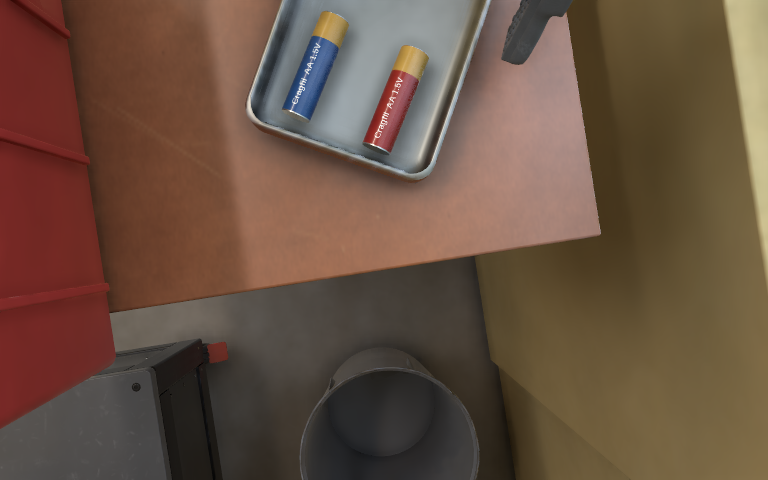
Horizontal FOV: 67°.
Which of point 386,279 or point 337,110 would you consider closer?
point 337,110

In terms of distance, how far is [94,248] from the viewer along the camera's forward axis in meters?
0.262

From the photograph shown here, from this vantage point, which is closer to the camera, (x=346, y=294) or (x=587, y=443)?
(x=587, y=443)

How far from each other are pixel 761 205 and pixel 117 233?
1.060 ft

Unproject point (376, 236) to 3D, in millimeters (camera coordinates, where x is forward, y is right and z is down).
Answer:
(277, -4, -2)

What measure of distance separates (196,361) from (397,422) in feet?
1.208

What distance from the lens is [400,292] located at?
1.039m

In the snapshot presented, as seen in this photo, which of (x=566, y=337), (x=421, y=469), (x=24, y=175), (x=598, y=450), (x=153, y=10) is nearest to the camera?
(x=24, y=175)

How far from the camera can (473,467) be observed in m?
0.778

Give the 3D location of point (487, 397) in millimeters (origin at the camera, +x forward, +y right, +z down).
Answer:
(1045, 188, 286)

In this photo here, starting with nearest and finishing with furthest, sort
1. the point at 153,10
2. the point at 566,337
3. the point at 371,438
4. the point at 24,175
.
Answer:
the point at 24,175
the point at 153,10
the point at 566,337
the point at 371,438

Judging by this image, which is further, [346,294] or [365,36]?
[346,294]

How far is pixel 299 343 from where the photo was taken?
1030 mm

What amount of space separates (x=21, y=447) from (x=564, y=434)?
67.6 cm

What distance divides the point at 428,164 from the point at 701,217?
0.192m

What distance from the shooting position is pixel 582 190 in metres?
0.282

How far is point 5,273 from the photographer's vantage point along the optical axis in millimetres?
191

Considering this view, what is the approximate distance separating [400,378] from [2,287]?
35.06 inches

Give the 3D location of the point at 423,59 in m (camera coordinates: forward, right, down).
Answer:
(0.263, 0.018, -0.083)

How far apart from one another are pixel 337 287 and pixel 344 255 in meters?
0.764

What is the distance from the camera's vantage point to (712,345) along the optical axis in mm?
356

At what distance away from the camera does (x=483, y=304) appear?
103.2 cm

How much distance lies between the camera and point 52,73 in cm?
24.8
